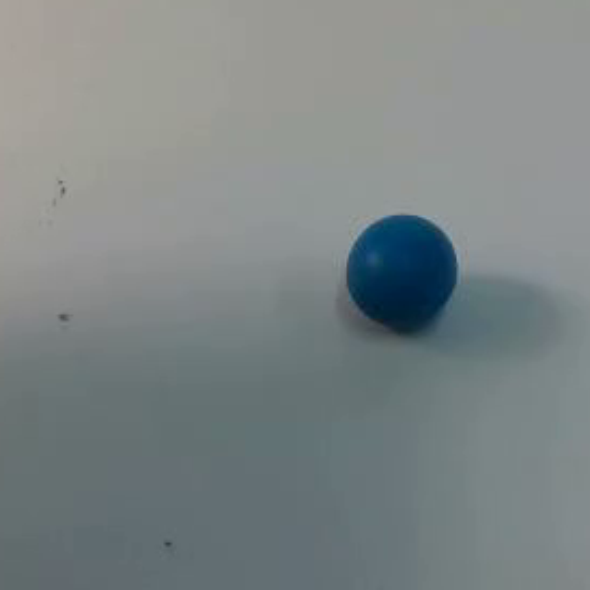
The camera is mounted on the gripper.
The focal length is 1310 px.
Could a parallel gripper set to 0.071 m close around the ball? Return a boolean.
true
